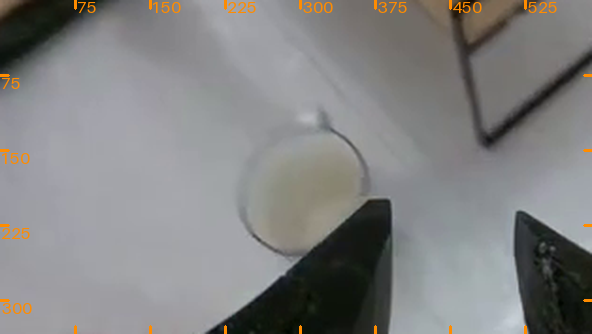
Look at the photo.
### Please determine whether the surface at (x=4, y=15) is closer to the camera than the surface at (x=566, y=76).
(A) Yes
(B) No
(B)

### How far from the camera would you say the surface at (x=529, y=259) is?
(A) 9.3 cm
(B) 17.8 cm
(A)

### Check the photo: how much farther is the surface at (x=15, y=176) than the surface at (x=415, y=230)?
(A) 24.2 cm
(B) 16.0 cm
(B)

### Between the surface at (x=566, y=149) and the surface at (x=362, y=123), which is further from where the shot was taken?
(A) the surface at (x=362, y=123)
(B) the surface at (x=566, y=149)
(A)

